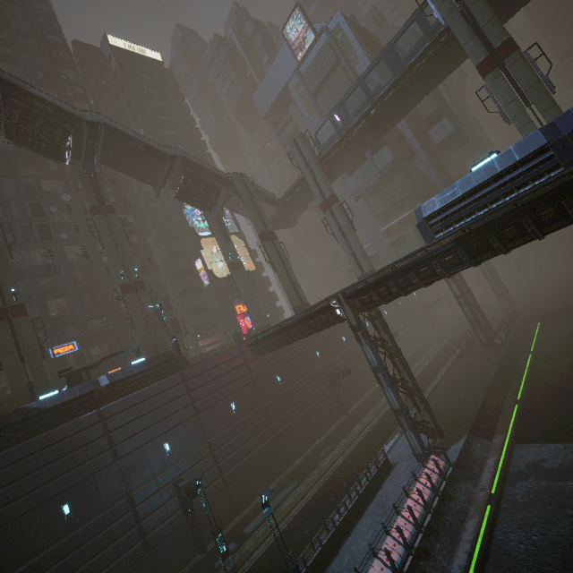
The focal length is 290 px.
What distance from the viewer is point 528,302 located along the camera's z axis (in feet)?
139

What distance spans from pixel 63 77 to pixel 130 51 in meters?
15.8

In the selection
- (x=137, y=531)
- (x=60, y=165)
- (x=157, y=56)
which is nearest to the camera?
(x=137, y=531)

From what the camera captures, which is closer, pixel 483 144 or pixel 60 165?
pixel 60 165

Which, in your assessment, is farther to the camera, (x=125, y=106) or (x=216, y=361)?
(x=125, y=106)

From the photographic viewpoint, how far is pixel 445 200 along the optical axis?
13641 mm

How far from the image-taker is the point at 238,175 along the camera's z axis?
33.2 metres

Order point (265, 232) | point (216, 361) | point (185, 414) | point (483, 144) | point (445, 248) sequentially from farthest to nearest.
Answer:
point (483, 144), point (265, 232), point (216, 361), point (185, 414), point (445, 248)

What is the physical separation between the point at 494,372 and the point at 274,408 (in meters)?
20.5

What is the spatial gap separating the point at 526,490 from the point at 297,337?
15.8 m

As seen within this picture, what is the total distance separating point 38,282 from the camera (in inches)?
1204

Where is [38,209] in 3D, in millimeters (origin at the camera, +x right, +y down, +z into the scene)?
(-28190, -8717, 32625)

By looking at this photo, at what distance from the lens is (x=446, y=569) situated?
12320 millimetres

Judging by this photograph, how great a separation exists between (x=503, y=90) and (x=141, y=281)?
33553 millimetres

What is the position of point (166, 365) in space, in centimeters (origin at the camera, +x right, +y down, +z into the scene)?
(-1005, 661, 2391)

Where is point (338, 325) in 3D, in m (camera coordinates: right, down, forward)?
(6.94, 5.16, 37.94)

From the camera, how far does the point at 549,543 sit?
38.4ft

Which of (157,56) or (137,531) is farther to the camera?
(157,56)

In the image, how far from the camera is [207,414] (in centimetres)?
2397

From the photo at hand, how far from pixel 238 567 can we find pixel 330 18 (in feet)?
209

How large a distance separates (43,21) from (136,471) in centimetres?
5990

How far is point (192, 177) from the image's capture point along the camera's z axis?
104ft

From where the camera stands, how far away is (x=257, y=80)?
68.1 meters
